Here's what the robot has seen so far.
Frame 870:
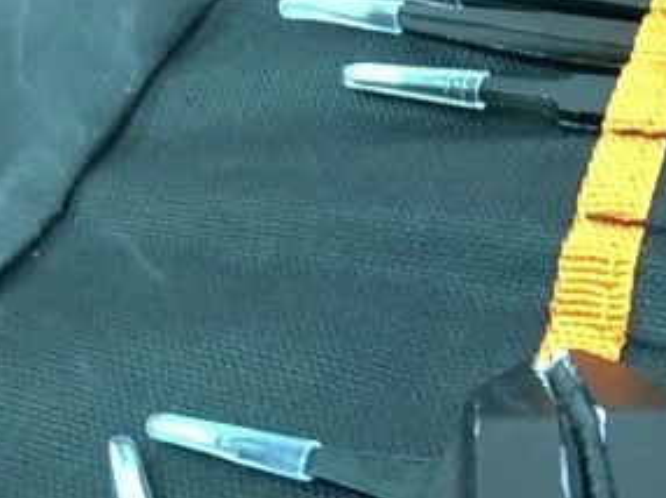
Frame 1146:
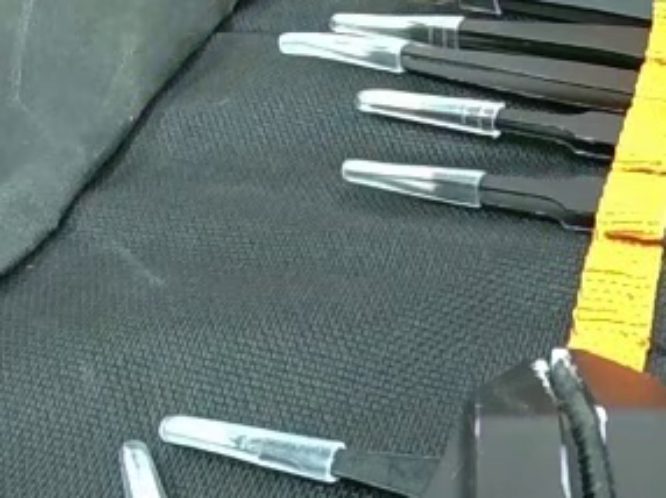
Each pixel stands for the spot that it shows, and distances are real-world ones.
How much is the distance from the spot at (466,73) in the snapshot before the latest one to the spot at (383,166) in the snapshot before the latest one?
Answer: 2.1 centimetres
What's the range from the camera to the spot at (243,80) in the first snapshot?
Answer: 16.7 centimetres
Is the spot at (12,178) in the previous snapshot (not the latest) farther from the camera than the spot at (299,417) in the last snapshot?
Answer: Yes
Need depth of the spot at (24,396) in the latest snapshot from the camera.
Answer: 12.6 centimetres
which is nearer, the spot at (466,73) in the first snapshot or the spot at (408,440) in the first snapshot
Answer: The spot at (408,440) in the first snapshot
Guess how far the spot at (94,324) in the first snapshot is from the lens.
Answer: 13.6 centimetres
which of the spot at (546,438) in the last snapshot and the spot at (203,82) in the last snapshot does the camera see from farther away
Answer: The spot at (203,82) in the last snapshot
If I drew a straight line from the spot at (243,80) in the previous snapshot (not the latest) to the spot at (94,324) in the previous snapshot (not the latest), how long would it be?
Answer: 5.4 centimetres
